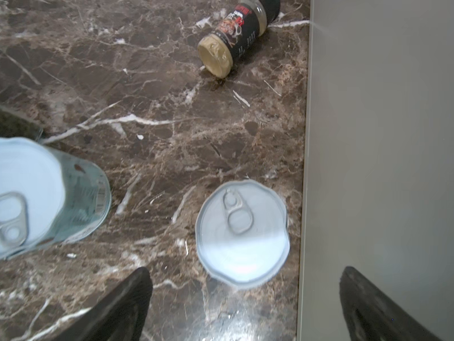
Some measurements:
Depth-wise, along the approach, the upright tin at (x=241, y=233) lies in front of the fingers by 5 cm.
